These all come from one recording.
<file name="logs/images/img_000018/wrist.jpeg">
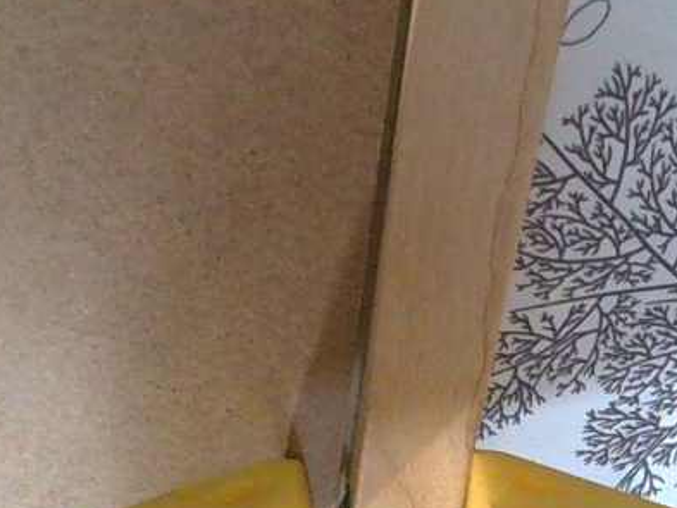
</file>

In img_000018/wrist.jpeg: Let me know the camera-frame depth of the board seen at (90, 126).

Roughly 8.2 centimeters

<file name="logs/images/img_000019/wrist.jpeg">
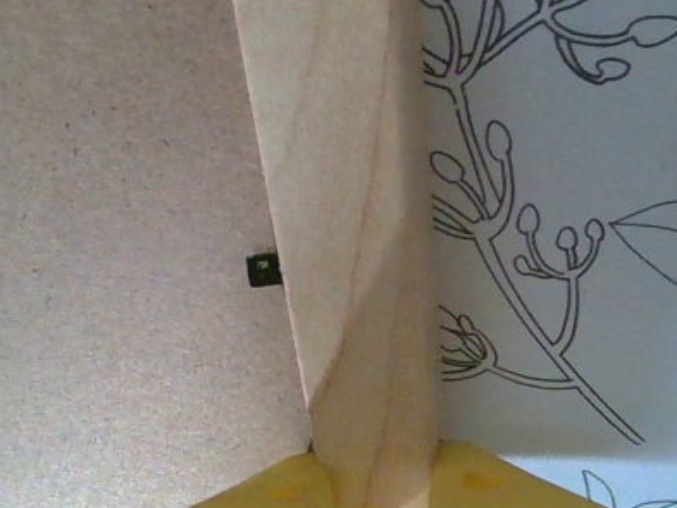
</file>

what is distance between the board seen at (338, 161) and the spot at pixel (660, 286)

Roughly 4.2 centimeters

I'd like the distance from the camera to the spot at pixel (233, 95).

Roughly 8.1 centimeters

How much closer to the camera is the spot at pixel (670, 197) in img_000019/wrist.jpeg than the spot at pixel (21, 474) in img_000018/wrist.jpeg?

2.6 centimeters

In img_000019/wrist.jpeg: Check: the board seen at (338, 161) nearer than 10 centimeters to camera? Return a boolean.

True

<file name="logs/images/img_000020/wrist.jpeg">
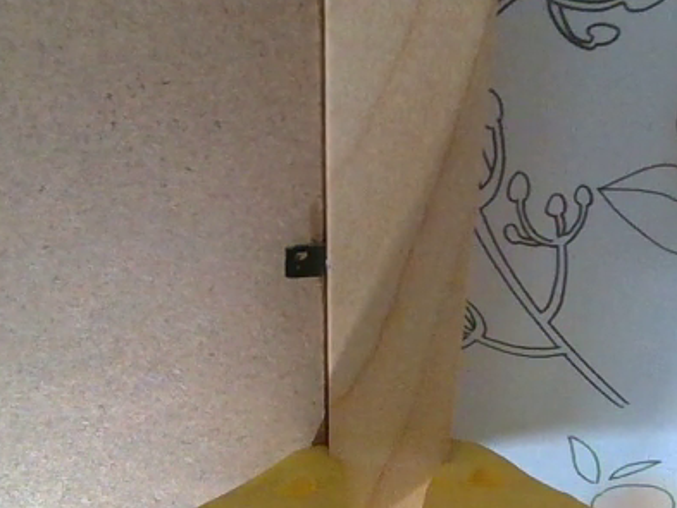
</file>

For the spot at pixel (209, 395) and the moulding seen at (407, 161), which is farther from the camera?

The spot at pixel (209, 395)

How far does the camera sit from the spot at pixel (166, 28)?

Roughly 7.8 centimeters

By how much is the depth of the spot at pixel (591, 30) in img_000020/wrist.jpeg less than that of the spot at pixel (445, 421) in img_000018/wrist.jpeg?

2.3 centimeters

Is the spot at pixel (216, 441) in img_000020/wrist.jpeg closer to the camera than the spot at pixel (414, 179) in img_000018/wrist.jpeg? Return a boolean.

False

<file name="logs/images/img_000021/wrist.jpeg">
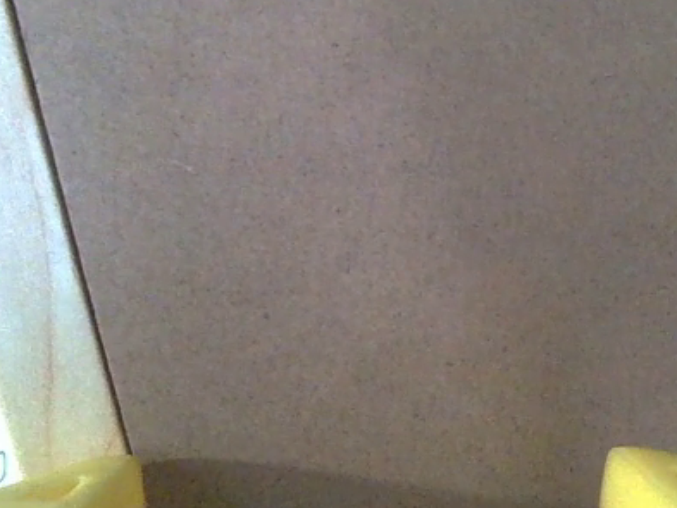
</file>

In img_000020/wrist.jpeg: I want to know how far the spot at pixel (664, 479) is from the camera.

Roughly 10.1 centimeters

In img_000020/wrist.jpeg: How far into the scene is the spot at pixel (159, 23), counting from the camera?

Roughly 7.8 centimeters

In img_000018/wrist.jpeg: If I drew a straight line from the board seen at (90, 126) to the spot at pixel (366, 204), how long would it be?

Roughly 3.5 centimeters

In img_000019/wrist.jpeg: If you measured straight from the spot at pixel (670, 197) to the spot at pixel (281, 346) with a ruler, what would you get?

Roughly 5.5 centimeters

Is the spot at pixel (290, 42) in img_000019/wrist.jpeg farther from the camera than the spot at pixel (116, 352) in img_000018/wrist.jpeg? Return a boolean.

False

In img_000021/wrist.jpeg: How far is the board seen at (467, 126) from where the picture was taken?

Roughly 10.6 centimeters

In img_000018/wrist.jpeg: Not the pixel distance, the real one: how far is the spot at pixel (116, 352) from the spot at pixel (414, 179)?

Roughly 4.7 centimeters

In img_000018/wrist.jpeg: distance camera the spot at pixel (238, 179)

Roughly 8.5 centimeters

